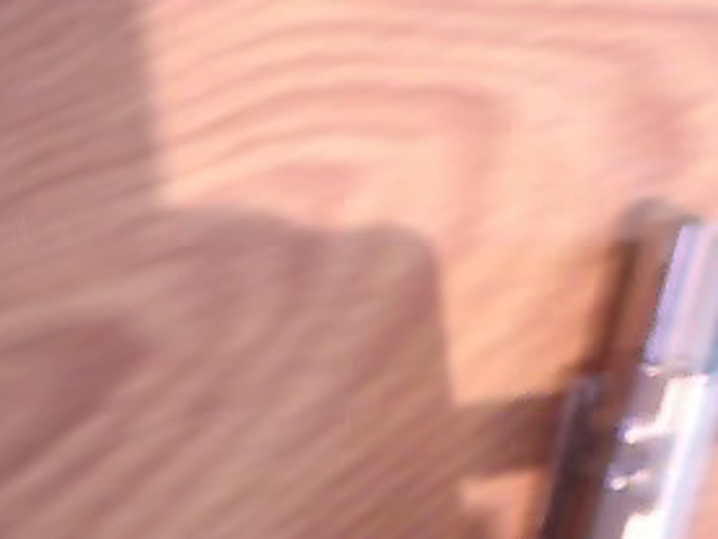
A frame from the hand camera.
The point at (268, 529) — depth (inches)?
Estimated at 6.7 inches.
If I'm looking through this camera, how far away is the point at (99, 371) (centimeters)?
It's about 16.6 centimeters away.
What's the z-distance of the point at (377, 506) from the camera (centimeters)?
That's 17.3 centimeters.
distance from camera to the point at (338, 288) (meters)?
I'd estimate 0.174 meters.
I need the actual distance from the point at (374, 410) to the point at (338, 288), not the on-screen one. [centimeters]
My estimate is 1.9 centimeters.
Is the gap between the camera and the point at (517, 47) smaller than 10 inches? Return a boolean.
True
